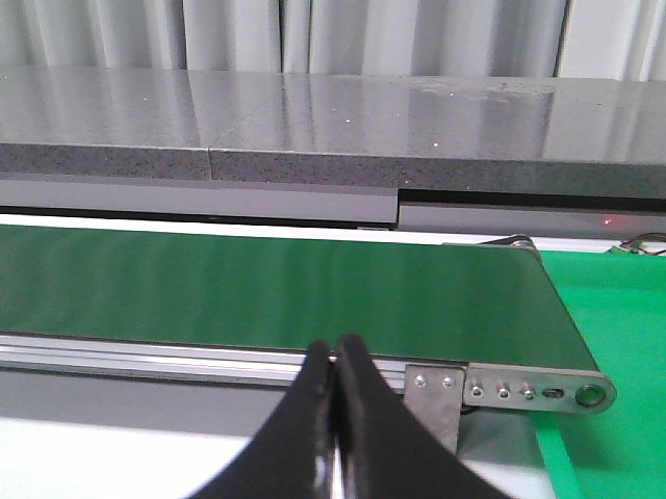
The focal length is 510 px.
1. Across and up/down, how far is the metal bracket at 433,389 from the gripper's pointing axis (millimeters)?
Move 57 millimeters to the right and 119 millimeters down.
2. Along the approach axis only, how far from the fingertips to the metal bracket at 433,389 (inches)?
Around 6.1 inches to go.
